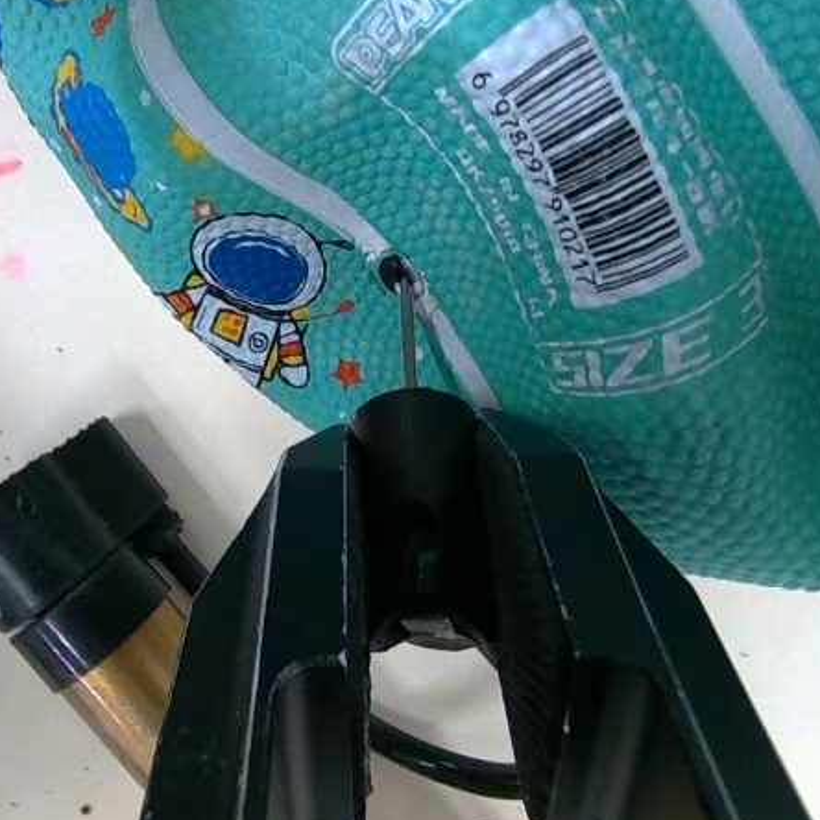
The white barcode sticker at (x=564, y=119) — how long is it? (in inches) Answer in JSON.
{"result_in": 1.3}

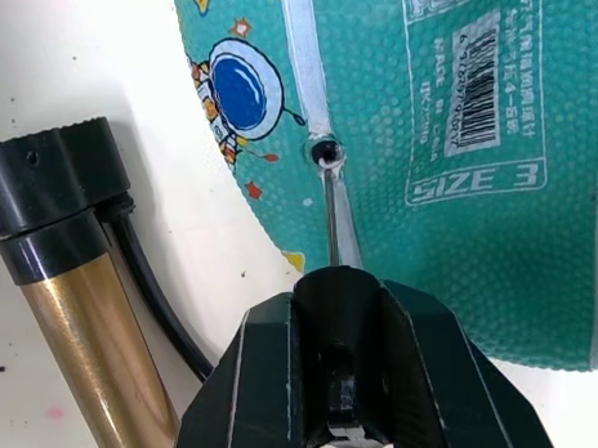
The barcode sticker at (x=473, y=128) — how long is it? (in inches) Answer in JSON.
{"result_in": 1.0}

